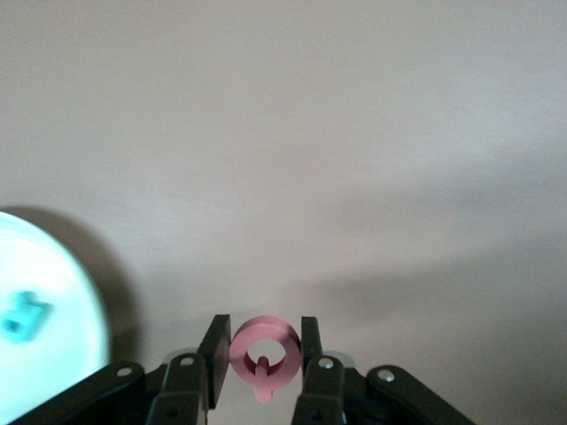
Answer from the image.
Estimate the true distance between the spot at pixel column 387, row 384 and the spot at pixel column 532, row 96. Answer in cm. No need to be exact. 23
Q: distance between the spot at pixel column 456, row 198 and the spot at pixel column 326, row 208, in cm? No need to be exact. 9
What distance separates the spot at pixel column 415, row 374 from the spot at pixel column 249, row 198, in cm? No need to be exact. 17
please estimate depth for the spot at pixel column 326, row 208
Answer in cm. No need to be exact. 25
